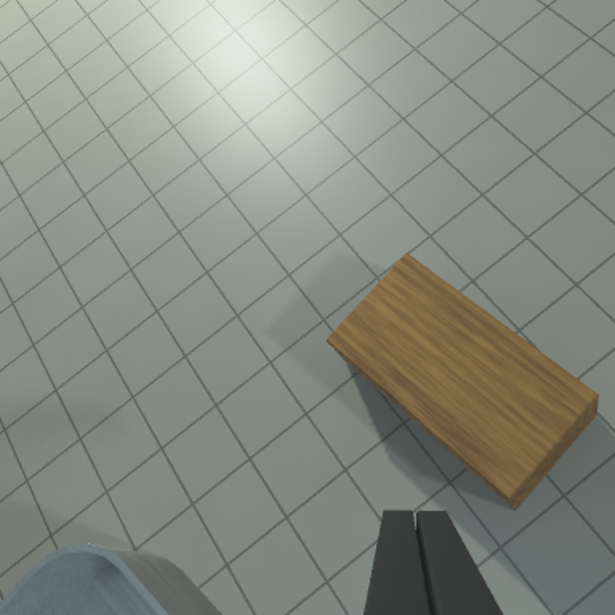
To bring the fingertips to the block at pixel column 465, row 378, the gripper must move 2.5cm right, 1.2cm up and 9.7cm forward.
To bring the fingertips to pixel column 333, row 369, the gripper must move 2.5cm left, 0.6cm up and 14.3cm forward.
To bring the fingertips to pixel column 136, row 556, the gripper must move 9.8cm left, 5.7cm down and 9.8cm forward.
In the gripper's forward direction, the gap from the tips to pixel column 71, row 378 measures 17.6cm.
